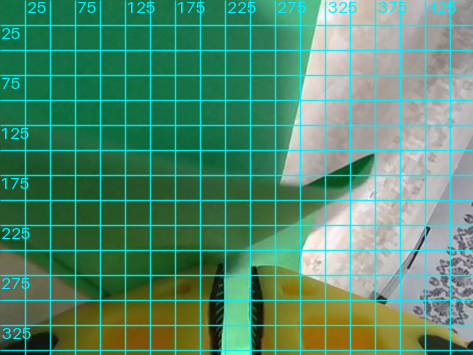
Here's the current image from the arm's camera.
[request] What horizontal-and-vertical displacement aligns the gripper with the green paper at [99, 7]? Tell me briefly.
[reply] Move 1.5 cm left and 6.1 cm up to align with the green paper at [99, 7].
